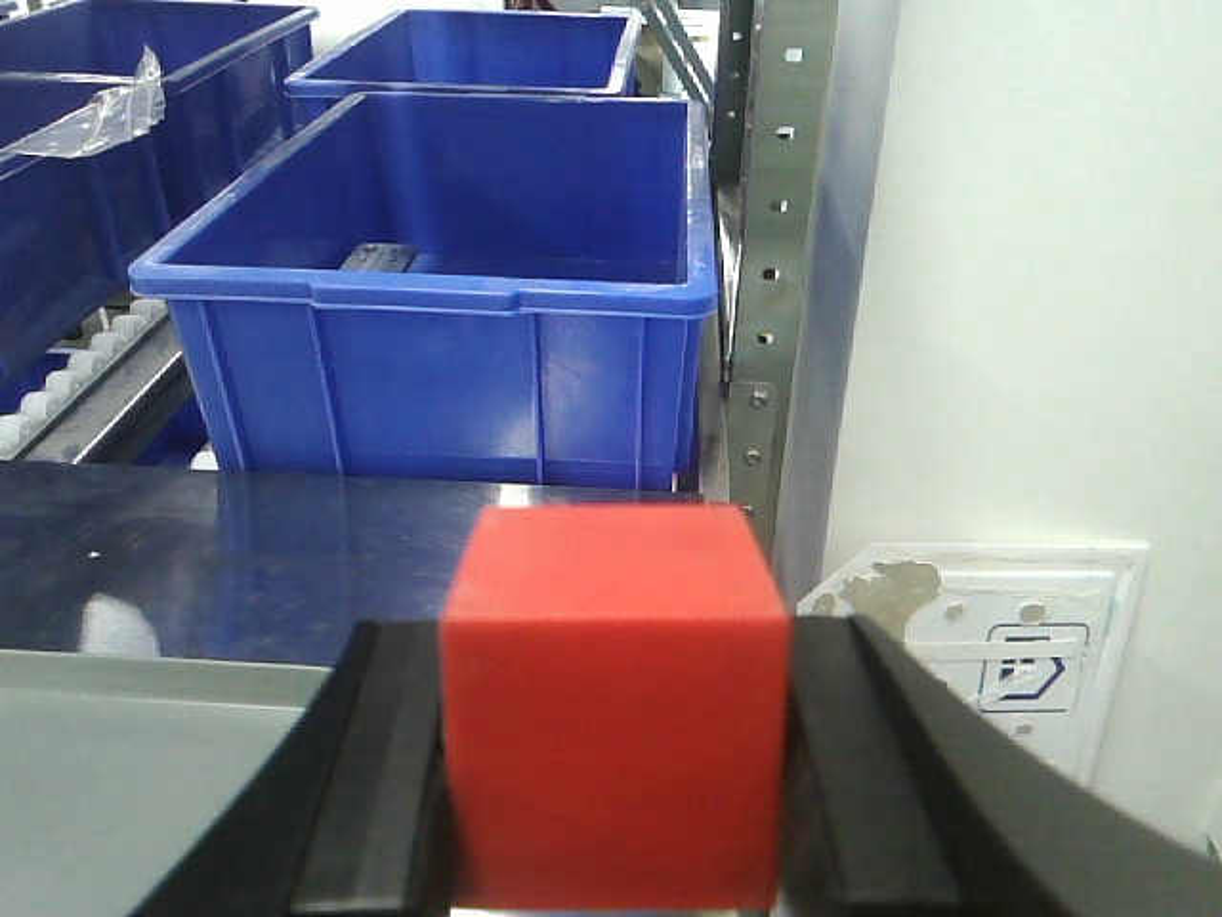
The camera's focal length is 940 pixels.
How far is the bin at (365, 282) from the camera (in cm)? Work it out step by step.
True span ~ 33.3 cm
Endpoints: (130, 274), (714, 295)
Span in the image = sqrt((714 - 130)**2 + (295 - 274)**2) = 584 px
Depth = focal length * true span / span in the image = 940 * 33.3 / 584 = 53.6 cm
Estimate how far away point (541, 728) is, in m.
0.091
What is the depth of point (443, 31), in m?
1.247
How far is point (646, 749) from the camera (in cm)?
9.5
